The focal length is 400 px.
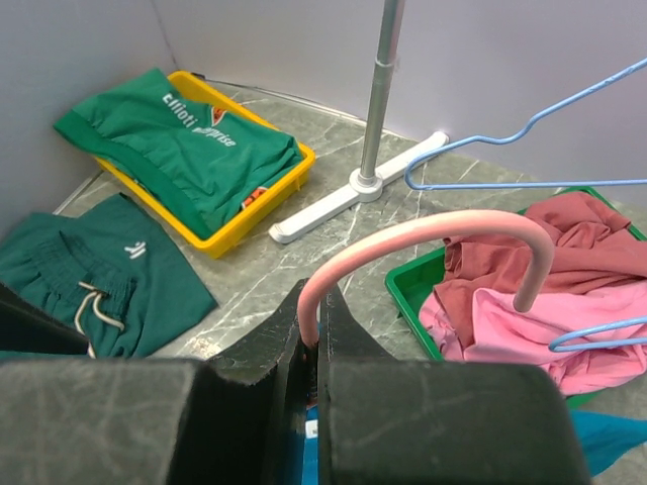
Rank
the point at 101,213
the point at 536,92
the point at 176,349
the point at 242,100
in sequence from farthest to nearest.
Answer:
the point at 242,100 → the point at 101,213 → the point at 536,92 → the point at 176,349

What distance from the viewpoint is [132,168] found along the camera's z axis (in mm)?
651

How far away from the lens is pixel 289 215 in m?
0.670

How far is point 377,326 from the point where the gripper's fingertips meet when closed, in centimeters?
43.4

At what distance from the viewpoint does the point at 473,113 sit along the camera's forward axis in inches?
26.67

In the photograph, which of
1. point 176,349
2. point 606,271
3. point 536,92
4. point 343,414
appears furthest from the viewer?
point 536,92

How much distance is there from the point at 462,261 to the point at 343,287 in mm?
176

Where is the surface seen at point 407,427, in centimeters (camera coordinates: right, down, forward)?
(0.6, 1.4, 3.0)

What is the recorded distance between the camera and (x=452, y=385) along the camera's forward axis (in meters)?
0.032

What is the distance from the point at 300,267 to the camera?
2.026 feet

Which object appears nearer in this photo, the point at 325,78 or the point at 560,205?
the point at 560,205

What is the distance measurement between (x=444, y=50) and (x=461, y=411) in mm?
684

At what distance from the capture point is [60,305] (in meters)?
0.551

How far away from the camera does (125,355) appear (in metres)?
0.532

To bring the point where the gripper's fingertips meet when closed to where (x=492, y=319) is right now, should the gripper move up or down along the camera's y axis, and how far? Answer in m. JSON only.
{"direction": "down", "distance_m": 0.080}

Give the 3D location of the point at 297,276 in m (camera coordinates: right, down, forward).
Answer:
(-0.051, 0.055, 0.609)

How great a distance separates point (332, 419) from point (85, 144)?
776mm

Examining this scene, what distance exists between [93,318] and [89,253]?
126mm

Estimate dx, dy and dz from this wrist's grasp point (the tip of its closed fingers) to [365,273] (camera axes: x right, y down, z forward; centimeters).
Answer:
(5.8, 3.2, 46.1)

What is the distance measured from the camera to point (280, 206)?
0.680 meters

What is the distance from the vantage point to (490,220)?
0.272 feet

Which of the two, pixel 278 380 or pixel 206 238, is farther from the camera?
pixel 206 238

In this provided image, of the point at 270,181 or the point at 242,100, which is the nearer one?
the point at 270,181

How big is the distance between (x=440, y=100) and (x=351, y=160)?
18.6 cm

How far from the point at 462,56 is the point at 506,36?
6.9 centimetres

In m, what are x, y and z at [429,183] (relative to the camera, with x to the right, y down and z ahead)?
(0.173, -0.101, 0.704)

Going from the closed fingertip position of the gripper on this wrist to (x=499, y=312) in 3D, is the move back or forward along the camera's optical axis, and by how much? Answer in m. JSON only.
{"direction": "forward", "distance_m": 0.341}
